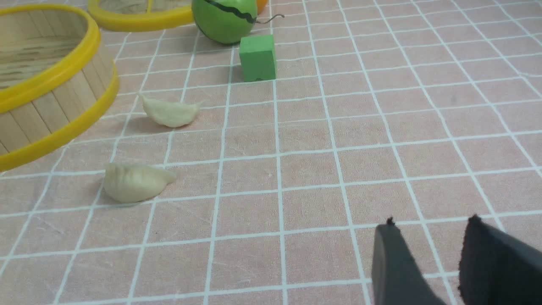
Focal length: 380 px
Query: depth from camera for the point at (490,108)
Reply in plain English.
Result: Depth: 34.6 centimetres.
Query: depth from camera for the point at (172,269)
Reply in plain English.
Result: Depth: 25.5 centimetres.
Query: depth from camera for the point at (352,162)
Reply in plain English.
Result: Depth: 31.3 centimetres.
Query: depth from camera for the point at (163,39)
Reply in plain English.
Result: Depth: 50.2 centimetres.
